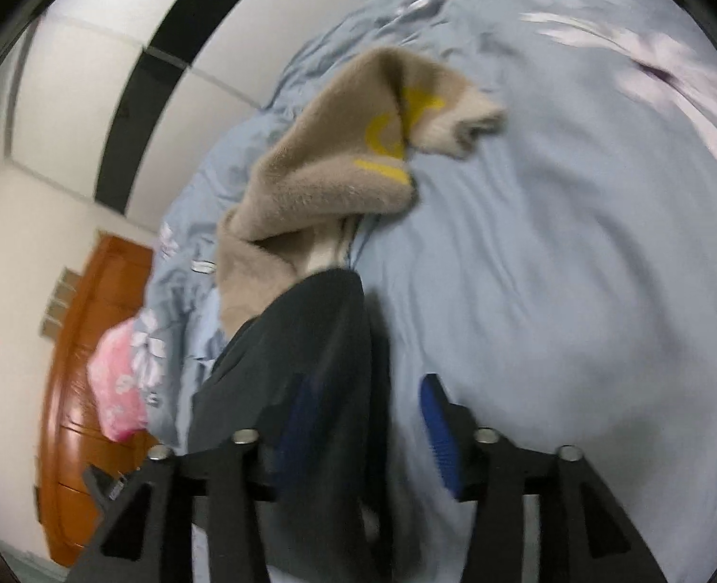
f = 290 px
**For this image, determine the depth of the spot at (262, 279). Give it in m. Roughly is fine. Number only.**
0.30

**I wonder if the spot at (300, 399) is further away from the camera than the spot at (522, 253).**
No.

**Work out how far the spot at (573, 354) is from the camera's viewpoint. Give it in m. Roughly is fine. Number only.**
0.10

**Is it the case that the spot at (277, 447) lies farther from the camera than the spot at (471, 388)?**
No.

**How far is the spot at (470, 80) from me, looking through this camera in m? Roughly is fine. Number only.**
0.21

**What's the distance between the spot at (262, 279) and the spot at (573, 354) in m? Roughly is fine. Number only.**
0.28

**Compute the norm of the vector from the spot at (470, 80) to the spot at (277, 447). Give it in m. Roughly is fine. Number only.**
0.32

